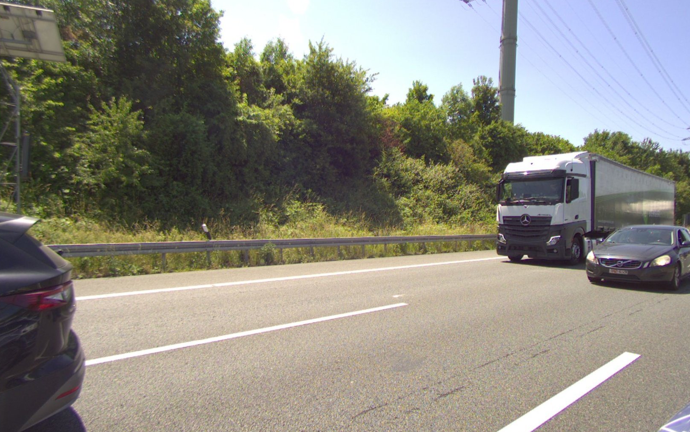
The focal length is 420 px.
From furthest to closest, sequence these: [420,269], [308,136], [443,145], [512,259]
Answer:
[443,145], [308,136], [512,259], [420,269]

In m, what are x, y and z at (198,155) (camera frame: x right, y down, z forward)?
(-6.06, -2.40, 17.27)

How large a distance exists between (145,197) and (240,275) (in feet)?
22.0

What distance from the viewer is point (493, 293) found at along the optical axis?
872 cm

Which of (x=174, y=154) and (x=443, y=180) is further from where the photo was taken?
(x=443, y=180)

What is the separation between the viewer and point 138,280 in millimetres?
9764

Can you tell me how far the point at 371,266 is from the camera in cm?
1304

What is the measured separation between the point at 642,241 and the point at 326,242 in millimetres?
9723

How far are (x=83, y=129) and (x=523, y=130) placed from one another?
44.8m

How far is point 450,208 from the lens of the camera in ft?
90.3

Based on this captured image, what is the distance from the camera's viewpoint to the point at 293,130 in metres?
22.9

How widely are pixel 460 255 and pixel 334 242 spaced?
560 cm

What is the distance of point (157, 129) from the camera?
16473 millimetres

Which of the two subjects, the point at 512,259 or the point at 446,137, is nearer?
the point at 512,259

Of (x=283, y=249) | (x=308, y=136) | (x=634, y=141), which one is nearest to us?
(x=283, y=249)

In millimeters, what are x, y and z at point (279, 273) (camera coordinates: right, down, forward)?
(-1775, 1475, 11302)

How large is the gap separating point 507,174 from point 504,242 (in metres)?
2.46

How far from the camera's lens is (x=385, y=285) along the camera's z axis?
31.2 feet

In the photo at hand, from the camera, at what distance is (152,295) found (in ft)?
26.0

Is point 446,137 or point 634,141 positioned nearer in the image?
point 446,137

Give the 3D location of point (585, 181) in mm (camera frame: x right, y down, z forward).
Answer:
(8539, -1169, 15237)

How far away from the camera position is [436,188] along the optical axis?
2934cm

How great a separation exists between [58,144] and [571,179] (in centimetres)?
1917
